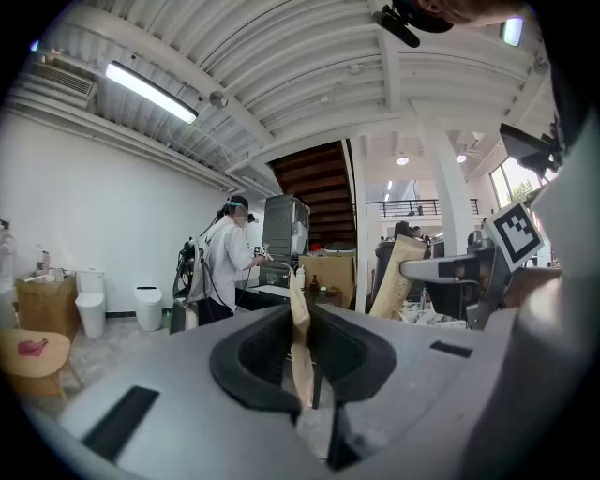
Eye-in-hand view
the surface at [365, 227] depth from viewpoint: 134 centimeters.
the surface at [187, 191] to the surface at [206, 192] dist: 42 centimeters.
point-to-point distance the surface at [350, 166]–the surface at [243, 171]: 195 centimeters.
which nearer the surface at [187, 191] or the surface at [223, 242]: The surface at [223, 242].
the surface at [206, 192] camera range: 247 centimeters.
